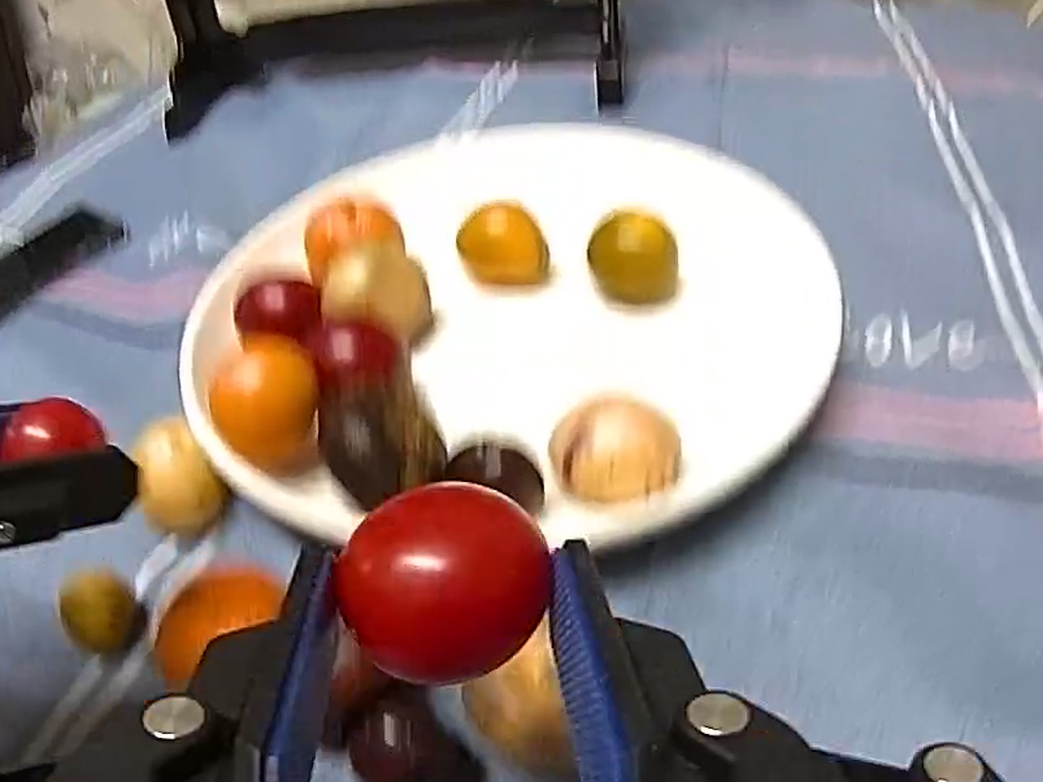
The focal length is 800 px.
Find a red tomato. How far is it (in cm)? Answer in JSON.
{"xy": [444, 573], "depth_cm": 10.3}
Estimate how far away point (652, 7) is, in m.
0.631
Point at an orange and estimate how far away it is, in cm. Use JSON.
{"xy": [229, 596], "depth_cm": 20.8}
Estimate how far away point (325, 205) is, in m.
0.382
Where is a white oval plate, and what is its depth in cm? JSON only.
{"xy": [741, 351], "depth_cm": 28.4}
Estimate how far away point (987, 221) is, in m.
0.319
